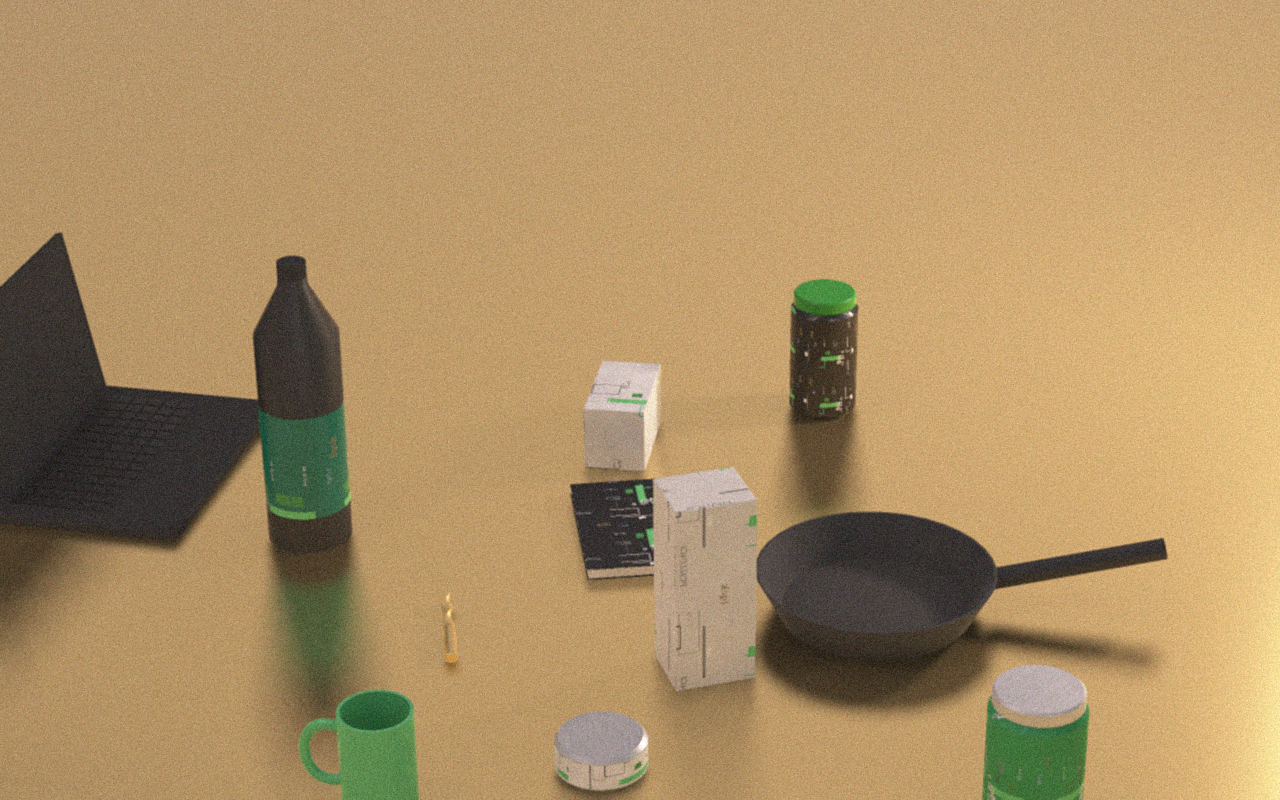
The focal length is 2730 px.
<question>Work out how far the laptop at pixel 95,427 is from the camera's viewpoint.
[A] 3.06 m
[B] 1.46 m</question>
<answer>[A]</answer>
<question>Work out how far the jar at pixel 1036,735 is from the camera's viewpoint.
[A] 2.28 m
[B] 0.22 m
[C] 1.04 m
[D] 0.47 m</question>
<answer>[A]</answer>
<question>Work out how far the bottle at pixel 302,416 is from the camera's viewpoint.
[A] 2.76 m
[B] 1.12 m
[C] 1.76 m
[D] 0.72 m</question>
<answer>[A]</answer>
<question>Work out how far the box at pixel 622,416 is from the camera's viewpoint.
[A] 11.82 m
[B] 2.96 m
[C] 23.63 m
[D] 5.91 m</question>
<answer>[B]</answer>
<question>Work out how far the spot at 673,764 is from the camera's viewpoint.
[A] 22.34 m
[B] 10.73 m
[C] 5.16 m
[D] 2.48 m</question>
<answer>[D]</answer>
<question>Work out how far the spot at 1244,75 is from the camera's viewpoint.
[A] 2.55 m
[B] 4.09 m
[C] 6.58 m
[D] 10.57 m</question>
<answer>[B]</answer>
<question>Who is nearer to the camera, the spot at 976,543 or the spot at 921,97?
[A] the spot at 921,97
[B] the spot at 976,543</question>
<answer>[B]</answer>
